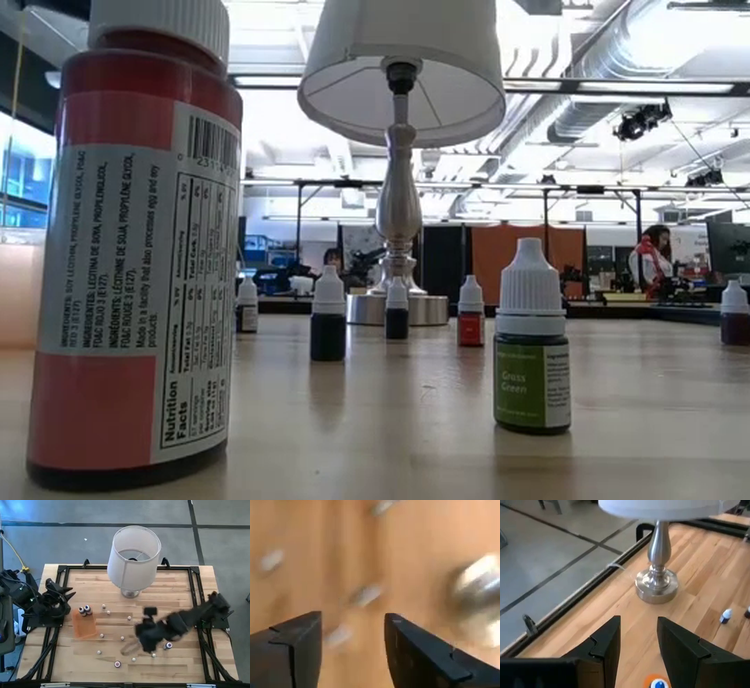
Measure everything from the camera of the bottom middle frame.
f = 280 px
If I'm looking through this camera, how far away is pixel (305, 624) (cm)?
9.2

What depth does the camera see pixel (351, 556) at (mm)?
387

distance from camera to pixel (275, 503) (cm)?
34.6

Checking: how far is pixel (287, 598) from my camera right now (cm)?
34.3

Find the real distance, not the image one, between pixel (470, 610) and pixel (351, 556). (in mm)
184

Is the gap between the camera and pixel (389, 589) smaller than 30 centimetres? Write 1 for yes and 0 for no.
0

